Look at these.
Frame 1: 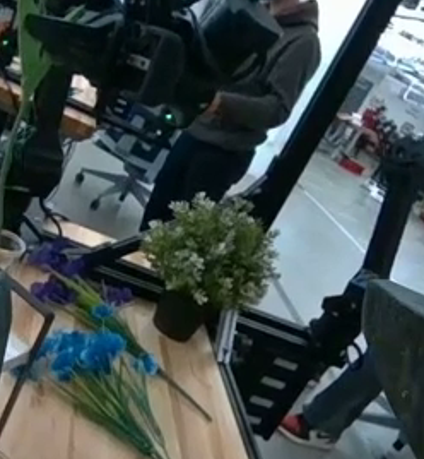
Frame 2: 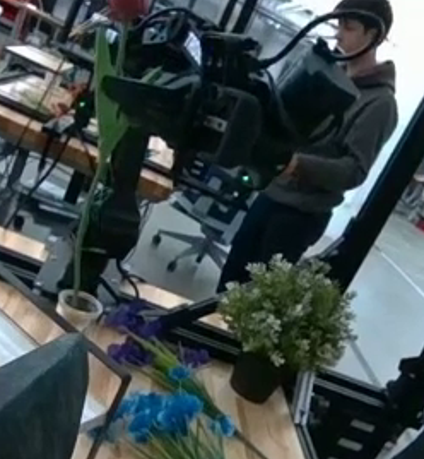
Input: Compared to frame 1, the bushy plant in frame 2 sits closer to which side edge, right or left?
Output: right
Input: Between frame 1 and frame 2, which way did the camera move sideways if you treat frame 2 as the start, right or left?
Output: right
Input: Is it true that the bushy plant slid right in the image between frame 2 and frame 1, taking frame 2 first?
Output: no
